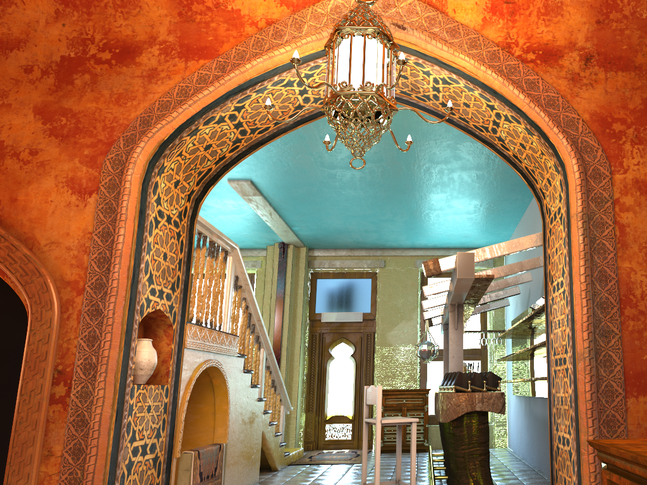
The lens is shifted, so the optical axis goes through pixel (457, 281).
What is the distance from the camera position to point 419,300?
12.2 metres

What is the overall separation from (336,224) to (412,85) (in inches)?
214

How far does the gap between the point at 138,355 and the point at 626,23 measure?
5.11m

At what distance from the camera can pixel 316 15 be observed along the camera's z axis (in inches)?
182

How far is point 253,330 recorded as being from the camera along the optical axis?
7710mm

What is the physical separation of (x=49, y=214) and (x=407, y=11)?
3.35 metres

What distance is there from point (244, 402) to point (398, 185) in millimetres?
3883

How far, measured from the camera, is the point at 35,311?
412 centimetres

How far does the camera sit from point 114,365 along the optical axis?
13.4 ft

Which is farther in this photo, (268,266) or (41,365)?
(268,266)

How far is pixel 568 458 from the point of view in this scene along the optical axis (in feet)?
14.9

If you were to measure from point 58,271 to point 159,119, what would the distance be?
1.45 meters

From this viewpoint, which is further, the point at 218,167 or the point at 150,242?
the point at 218,167

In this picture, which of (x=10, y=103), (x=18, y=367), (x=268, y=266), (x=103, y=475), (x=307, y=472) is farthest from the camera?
(x=268, y=266)

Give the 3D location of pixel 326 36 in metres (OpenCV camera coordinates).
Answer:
(-1.13, -2.11, 4.64)

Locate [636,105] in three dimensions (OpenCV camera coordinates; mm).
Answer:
(1590, -1553, 4747)

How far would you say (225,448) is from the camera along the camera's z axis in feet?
20.4

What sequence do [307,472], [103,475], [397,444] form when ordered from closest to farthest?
[103,475] < [397,444] < [307,472]

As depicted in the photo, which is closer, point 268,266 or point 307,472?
point 307,472

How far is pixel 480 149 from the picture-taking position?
7.28 metres

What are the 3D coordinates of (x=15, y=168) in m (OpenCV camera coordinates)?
(-3.56, -0.91, 4.36)

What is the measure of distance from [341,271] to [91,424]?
8.46 m

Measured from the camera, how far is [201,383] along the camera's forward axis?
636 cm
